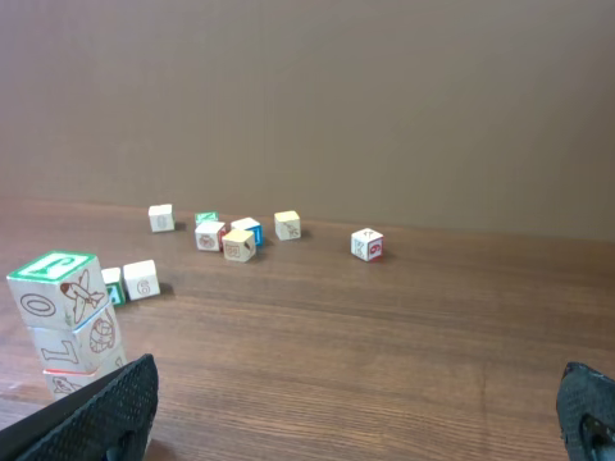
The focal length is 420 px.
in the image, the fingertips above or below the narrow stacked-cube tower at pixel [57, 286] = below
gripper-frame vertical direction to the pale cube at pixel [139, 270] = down
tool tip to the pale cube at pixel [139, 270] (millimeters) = 425
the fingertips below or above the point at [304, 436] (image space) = above
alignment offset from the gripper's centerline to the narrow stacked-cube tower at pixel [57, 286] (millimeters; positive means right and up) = [-153, -41]
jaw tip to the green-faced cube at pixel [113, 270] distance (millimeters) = 440
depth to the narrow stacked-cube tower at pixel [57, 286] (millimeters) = 207
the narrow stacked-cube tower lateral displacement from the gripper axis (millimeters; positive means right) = -153
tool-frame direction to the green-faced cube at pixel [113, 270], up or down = down
